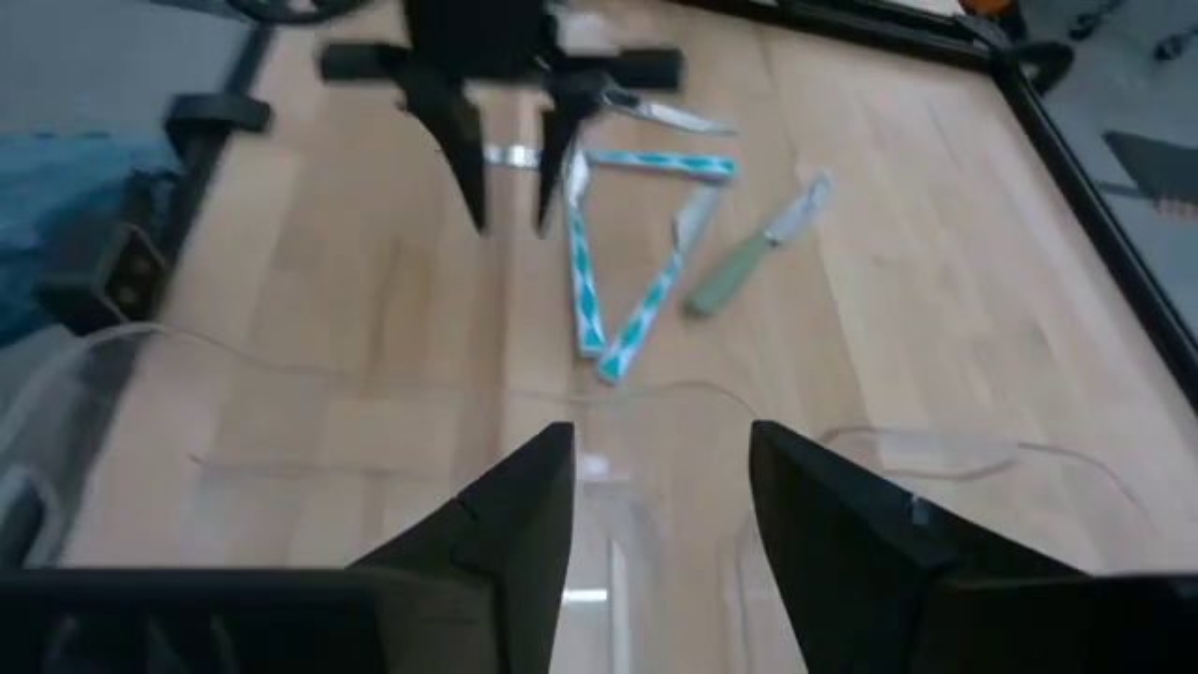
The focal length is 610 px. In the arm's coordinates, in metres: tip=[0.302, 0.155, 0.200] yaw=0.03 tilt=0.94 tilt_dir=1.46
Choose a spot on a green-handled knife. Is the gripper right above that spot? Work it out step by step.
Green-handled knife: at (751, 253)
Spot straight below the gripper: (540, 616)
Error right in the image ≈ 0.138 m
Error up in the image ≈ 0.248 m
Image right, in the arm's axes = (cos(yaw), sin(yaw)) = (cos(0.03), sin(0.03)) = (1.000, 0.030)
Image up, in the arm's axes = (-sin(yaw), cos(yaw)) = (-0.030, 1.000)
Move = error right × image right + error up × image up = 0.138 × (1.000, 0.030) + 0.248 × (-0.030, 1.000) = (0.131, 0.252) m
Goal = tip + move = (0.302, 0.155) + (0.131, 0.252) = (0.433, 0.407) m
Length of the move = √(0.131² + 0.252²) = 0.284 m
Lined up (within 0.02 m)? 0.284 ≥ 0.02, so no
